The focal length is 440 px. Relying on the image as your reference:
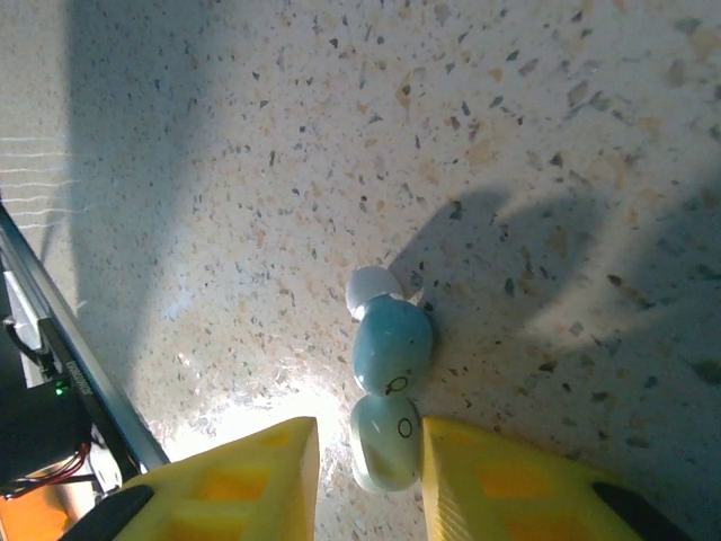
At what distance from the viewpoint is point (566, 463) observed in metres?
0.068

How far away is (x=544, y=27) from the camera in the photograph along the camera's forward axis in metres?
0.066

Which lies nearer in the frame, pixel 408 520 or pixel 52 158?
pixel 408 520

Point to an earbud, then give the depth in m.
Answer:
(392,343), 0.086 m

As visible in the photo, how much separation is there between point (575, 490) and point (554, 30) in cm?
6.7

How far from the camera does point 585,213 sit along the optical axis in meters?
0.068

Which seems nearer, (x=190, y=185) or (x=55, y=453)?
(x=190, y=185)

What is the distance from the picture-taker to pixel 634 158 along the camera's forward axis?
0.062 m

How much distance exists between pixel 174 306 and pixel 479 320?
14.8cm

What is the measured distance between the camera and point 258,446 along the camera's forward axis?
0.076m

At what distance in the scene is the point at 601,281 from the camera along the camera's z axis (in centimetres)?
6.8

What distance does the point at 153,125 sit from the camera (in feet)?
0.549

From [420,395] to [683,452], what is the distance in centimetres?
4.9

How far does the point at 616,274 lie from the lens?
0.218 ft

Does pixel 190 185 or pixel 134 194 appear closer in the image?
pixel 190 185

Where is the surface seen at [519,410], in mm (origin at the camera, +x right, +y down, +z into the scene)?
(30, 26, 83)

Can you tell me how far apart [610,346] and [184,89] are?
0.145 m

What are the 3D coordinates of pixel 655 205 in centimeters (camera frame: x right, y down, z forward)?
(4.1, -1.0, 6.1)
